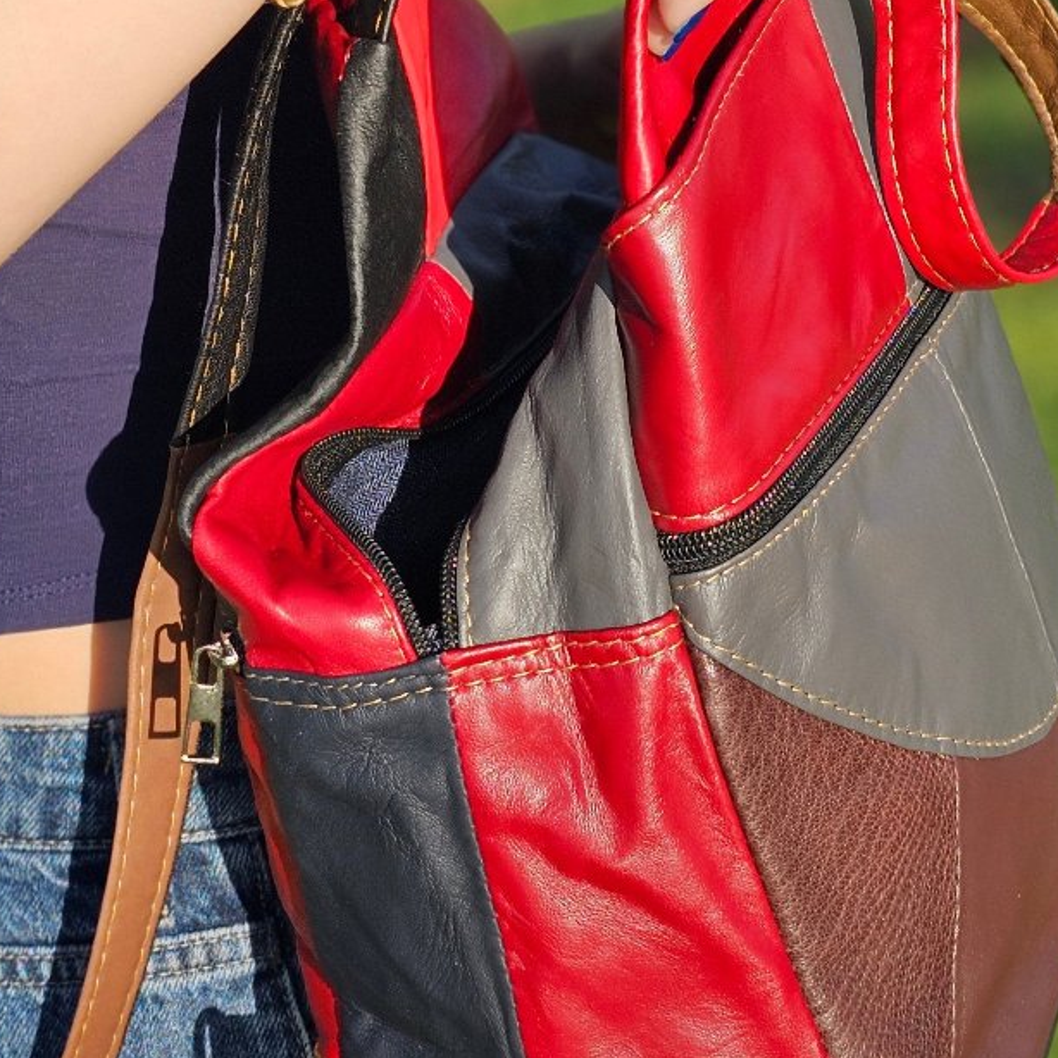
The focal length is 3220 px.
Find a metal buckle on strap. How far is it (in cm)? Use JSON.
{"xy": [207, 698], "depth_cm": 70.5}
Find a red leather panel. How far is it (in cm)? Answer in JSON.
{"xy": [652, 983], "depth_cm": 70.5}
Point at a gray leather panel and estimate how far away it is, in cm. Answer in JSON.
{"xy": [416, 972], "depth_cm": 70.4}
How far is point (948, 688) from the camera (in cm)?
74.8
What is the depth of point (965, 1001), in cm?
75.3
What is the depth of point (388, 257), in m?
0.684
